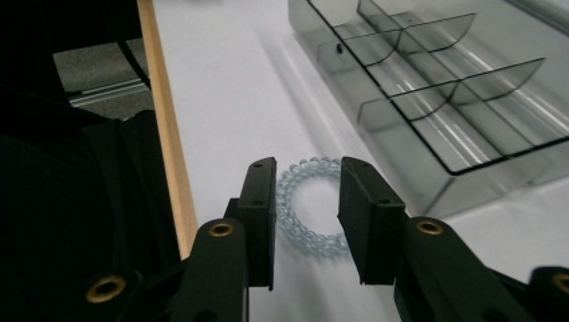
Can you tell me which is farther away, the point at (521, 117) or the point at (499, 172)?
The point at (521, 117).
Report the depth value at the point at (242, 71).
21cm.
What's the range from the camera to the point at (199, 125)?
18cm.
